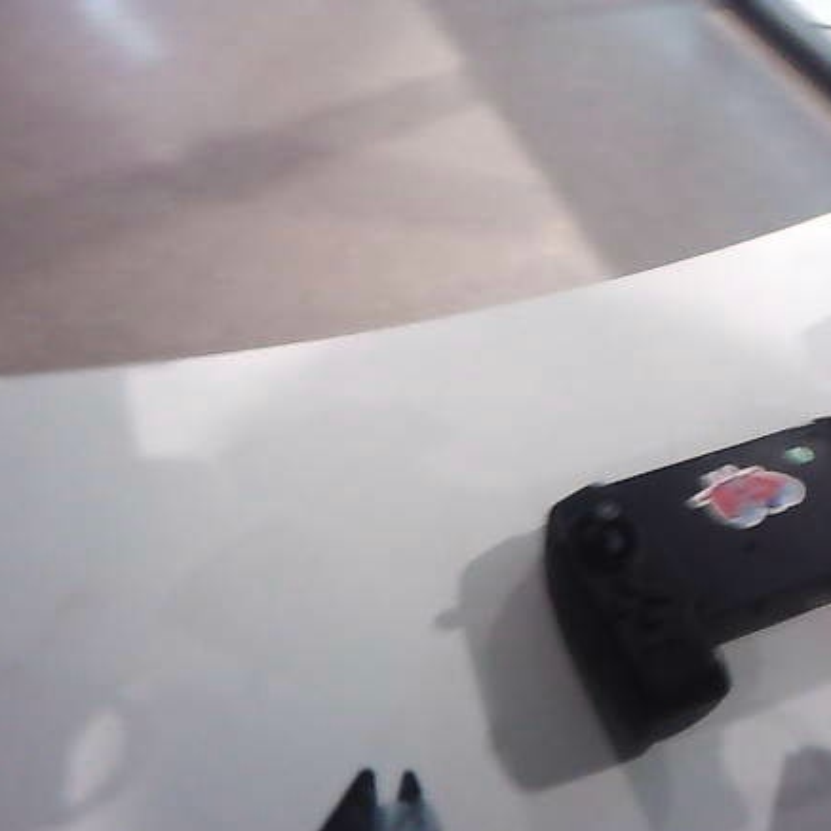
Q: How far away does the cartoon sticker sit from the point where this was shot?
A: I'd say 39.4 cm.
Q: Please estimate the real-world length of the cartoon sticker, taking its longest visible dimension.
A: 4.7 cm end to end.
